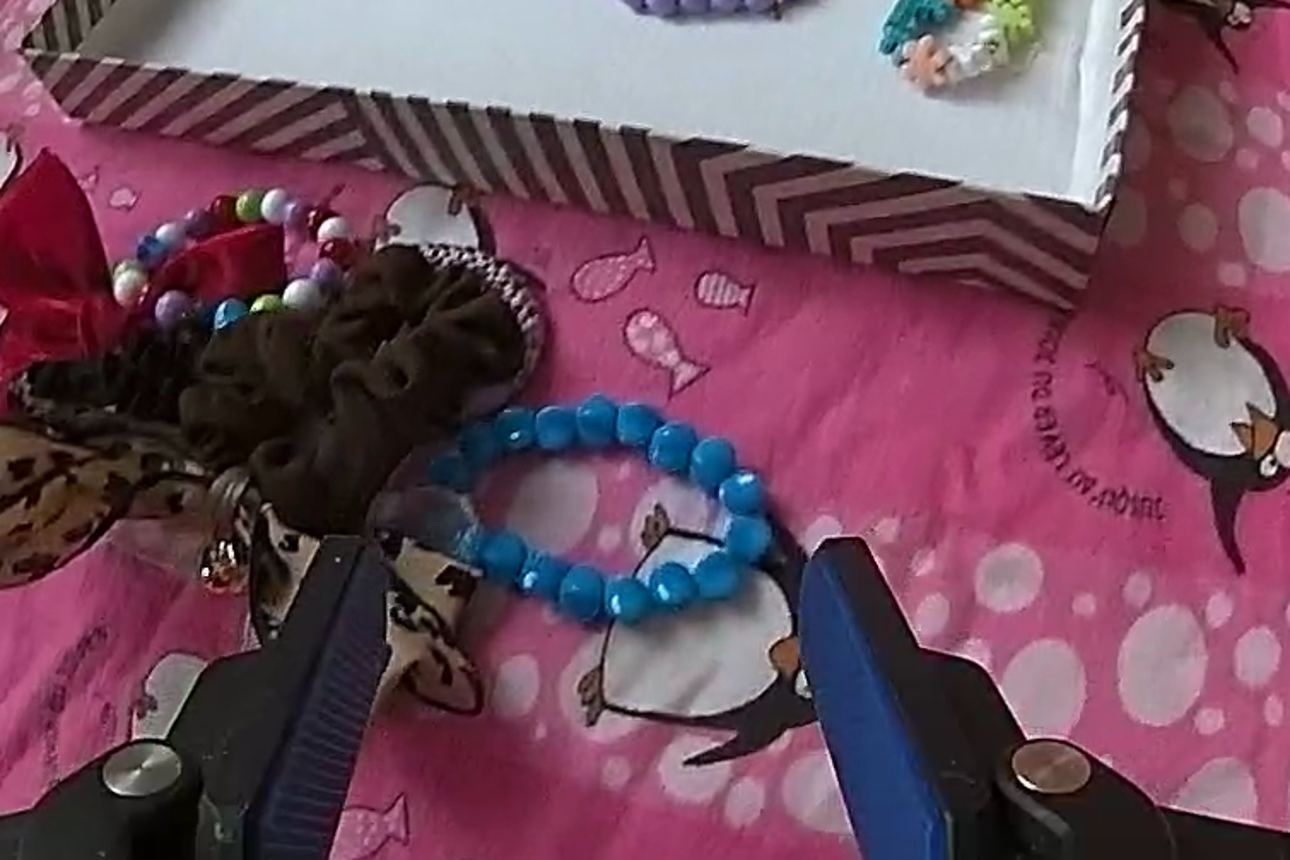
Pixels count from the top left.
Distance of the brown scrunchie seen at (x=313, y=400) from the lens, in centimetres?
21.7 cm

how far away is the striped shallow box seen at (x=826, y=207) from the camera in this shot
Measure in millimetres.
217 mm

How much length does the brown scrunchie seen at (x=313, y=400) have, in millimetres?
65 mm

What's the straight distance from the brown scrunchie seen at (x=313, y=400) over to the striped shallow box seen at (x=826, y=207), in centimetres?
11.5 cm

